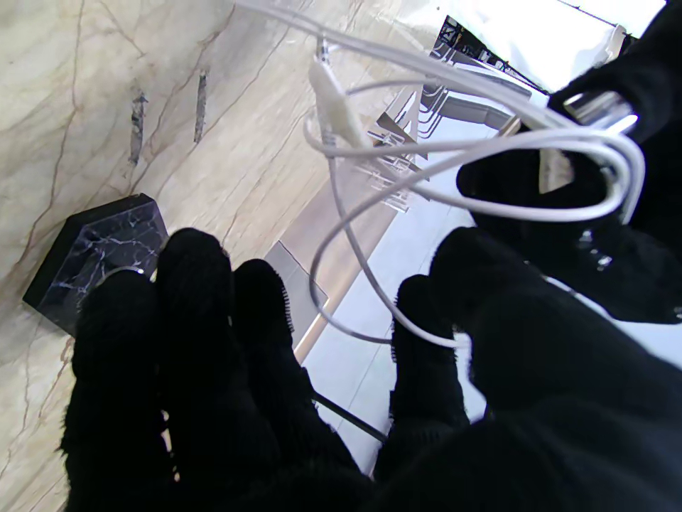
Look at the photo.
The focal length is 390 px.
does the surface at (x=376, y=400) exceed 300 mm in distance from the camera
yep
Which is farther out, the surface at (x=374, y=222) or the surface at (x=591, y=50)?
the surface at (x=591, y=50)
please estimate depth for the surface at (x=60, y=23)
137 mm
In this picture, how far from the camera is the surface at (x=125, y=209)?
212 mm
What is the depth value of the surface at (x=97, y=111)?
173 mm
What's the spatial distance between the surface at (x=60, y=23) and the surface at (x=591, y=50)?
5044 mm
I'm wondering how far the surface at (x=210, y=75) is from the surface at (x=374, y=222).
533 mm
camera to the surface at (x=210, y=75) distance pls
237 mm
